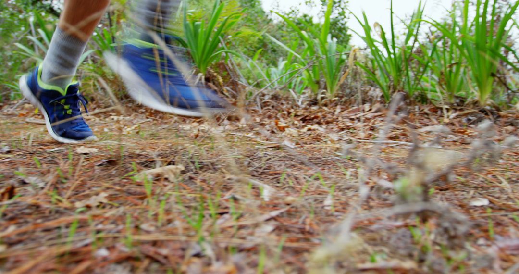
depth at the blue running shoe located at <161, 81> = 29 in
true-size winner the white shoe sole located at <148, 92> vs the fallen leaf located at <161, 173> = the white shoe sole
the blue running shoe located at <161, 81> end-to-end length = 10 in
